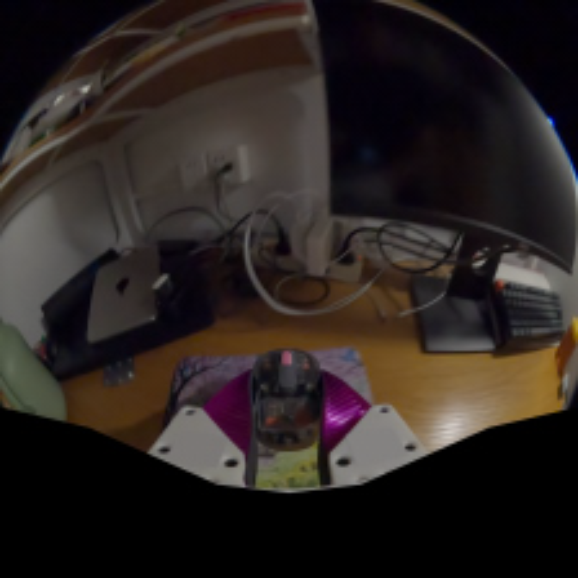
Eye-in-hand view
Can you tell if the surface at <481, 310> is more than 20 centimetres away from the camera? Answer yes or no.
Yes

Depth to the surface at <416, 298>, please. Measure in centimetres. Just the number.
36.2

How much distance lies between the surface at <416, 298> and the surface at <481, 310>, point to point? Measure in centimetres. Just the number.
14.9

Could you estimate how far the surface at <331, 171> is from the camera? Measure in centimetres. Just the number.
20.1

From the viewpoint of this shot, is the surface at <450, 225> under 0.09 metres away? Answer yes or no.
No

